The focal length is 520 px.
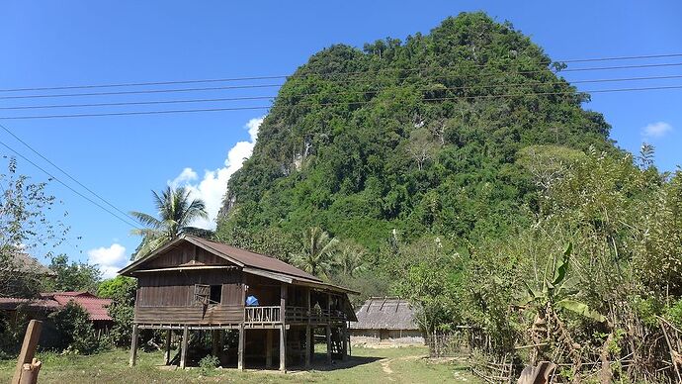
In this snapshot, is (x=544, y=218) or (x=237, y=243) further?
(x=237, y=243)

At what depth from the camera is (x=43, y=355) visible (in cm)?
2633

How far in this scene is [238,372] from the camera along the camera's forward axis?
21672 millimetres

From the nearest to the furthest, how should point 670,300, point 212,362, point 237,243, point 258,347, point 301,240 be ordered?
point 670,300 → point 212,362 → point 258,347 → point 237,243 → point 301,240

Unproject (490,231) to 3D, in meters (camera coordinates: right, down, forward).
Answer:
(7.94, 2.07, 27.73)

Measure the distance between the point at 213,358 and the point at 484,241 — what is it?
13.0 meters

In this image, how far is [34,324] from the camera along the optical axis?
423cm

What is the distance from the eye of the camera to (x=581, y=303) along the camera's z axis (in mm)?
14070

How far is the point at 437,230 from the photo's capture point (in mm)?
65250

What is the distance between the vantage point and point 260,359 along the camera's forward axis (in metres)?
27.3

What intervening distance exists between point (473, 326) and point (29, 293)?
79.1ft

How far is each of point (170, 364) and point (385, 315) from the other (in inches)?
856

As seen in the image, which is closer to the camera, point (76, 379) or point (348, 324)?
point (76, 379)

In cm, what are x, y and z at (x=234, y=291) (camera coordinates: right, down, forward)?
(-478, 447, 2350)

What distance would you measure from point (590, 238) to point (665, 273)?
1.93 m

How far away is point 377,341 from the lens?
42344mm

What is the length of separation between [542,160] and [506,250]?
4551 cm

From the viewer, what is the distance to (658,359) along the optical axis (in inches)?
517

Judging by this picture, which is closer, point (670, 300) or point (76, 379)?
point (670, 300)

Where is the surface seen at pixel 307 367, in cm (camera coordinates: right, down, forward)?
(-149, 787, 2345)

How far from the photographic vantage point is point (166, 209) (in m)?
38.4

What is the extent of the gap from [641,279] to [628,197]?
3.59 meters

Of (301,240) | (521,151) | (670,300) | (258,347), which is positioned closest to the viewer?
(670,300)
